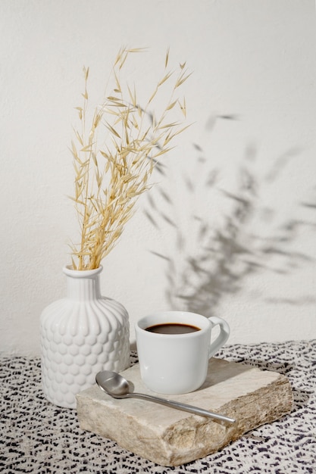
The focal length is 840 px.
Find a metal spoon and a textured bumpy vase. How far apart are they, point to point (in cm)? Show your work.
Metal spoon: pixel (123, 391), depth ≈ 86.6 cm
Textured bumpy vase: pixel (81, 338), depth ≈ 91.0 cm
Offset across the image ≈ 6.8 cm
Depth offset = 91.0 − 86.6 = 4.4 cm
Total distance = √(offset across the image² + depth offset²) = √(6.8² + 4.4²) = 8.1 cm
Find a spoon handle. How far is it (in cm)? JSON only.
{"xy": [182, 406], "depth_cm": 82.6}
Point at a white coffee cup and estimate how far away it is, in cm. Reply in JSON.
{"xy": [177, 350], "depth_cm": 84.9}
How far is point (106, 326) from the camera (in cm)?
91.6
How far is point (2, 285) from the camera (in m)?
1.065
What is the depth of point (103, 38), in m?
1.022
